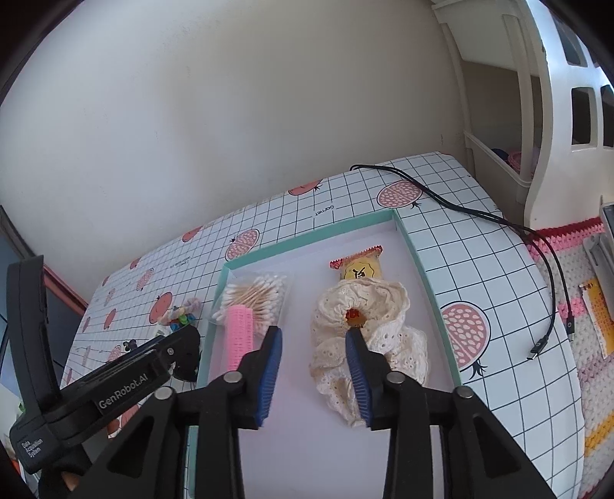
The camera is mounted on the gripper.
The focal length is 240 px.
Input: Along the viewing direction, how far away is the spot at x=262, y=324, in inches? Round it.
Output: about 9 inches
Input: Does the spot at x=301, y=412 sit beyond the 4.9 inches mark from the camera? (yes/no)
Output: yes
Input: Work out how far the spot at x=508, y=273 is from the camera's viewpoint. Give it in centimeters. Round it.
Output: about 18 centimeters
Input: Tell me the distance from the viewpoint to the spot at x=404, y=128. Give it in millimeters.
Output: about 384 millimeters
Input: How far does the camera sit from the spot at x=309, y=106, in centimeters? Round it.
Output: about 37 centimeters
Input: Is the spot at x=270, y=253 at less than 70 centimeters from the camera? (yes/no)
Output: yes
